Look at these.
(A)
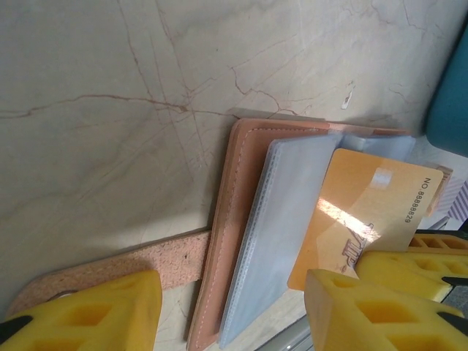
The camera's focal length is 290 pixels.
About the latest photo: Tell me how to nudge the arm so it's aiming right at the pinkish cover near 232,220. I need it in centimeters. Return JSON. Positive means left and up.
{"left_cm": 0.0, "up_cm": 1.3}
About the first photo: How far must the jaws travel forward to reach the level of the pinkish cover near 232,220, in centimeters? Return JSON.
{"value_cm": 1.8}
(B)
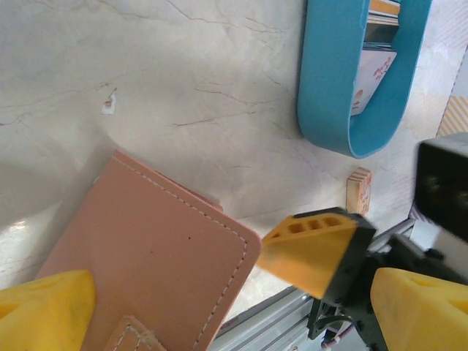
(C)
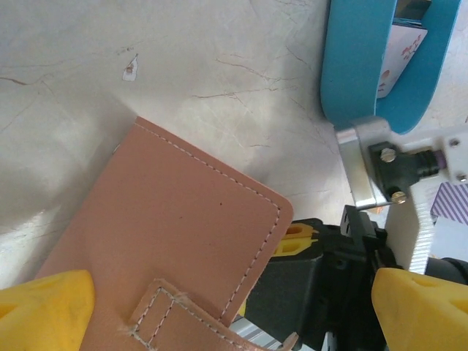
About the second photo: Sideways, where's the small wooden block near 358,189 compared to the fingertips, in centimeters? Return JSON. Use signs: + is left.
{"left_cm": -13.7}
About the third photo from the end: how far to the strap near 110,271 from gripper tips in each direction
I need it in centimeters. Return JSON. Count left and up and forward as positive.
{"left_cm": 3.6, "up_cm": 1.0, "forward_cm": -0.5}
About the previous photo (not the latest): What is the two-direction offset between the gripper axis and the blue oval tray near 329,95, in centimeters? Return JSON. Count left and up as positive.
{"left_cm": -6.0, "up_cm": 4.0}
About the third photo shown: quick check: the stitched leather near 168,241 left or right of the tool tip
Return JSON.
{"value": "left"}
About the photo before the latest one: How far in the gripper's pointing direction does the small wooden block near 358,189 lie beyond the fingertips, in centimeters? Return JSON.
{"value_cm": 20.0}
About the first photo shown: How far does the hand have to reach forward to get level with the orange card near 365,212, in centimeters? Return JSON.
{"value_cm": 5.3}
